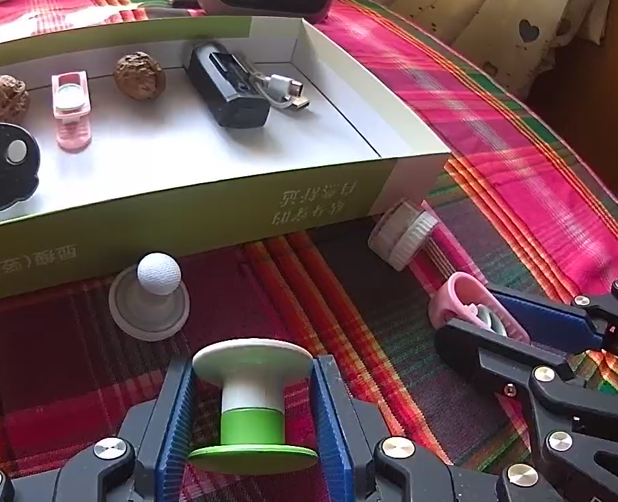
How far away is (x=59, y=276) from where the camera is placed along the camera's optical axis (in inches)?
4.72

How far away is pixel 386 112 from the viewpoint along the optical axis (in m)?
0.210

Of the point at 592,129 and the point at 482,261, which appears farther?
the point at 592,129

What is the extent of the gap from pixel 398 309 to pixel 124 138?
145 millimetres

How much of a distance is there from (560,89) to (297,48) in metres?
0.866

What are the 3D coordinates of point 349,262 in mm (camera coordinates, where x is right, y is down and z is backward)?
(17, 5, -172)

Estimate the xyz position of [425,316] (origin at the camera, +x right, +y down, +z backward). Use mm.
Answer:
(48, 26, -166)

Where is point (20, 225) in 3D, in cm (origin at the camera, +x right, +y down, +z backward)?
(-7.9, -0.8, -9.7)

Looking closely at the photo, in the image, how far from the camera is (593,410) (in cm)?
9.5

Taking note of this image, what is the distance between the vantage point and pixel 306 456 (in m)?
0.091

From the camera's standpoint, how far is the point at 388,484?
7.4cm

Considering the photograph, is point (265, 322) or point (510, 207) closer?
point (265, 322)

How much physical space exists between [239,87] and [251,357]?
144 mm

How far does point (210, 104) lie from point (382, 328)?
0.457 feet

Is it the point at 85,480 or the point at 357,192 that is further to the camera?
the point at 357,192

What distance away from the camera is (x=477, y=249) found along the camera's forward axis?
0.666ft

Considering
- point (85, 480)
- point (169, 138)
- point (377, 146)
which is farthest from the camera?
point (377, 146)

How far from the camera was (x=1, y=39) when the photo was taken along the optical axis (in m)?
0.219

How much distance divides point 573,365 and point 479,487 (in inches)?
5.47

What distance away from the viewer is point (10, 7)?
265 millimetres

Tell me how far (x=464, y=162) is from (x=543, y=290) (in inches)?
3.84

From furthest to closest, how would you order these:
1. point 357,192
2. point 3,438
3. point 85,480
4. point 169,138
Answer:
point 169,138 > point 357,192 > point 3,438 > point 85,480

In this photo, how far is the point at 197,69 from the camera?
21.0 centimetres
